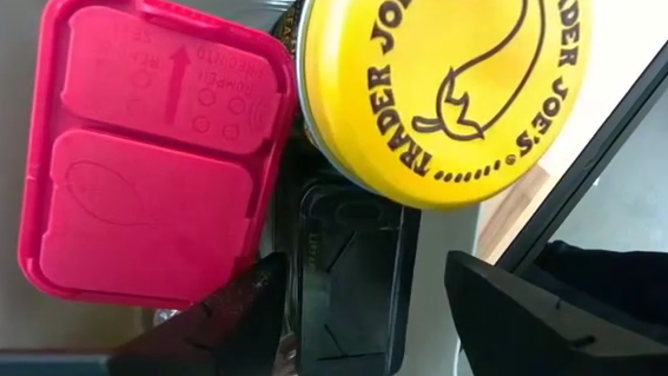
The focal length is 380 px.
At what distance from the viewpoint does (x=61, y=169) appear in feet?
0.235

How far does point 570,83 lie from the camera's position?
0.064 metres

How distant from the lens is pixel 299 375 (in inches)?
4.17

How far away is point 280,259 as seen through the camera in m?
0.099

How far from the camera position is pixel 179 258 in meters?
0.083

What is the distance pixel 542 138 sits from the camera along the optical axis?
0.219 ft

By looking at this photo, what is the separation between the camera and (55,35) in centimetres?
6.6

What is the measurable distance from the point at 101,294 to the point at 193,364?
43 mm

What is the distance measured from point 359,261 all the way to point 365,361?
33 millimetres

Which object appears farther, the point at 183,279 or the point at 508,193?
the point at 508,193

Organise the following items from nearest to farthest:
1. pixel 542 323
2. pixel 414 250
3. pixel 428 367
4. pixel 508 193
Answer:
pixel 542 323
pixel 414 250
pixel 428 367
pixel 508 193

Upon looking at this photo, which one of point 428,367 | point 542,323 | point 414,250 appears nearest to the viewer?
point 542,323

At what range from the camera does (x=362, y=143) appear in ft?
0.186

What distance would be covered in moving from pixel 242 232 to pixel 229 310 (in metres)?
0.020

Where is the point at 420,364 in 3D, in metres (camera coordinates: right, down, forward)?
(0.036, 0.075, 0.159)

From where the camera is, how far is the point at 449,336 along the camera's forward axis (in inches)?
6.16

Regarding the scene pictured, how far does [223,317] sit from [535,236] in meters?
0.195

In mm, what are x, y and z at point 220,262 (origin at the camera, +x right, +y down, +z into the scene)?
(-26, 17, 86)

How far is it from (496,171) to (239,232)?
5.4cm

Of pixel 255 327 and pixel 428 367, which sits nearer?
pixel 255 327

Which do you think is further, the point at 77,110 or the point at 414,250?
the point at 414,250

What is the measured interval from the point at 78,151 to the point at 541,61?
8.3cm

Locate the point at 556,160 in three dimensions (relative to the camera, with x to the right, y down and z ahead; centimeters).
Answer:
(11.8, -1.4, 20.2)
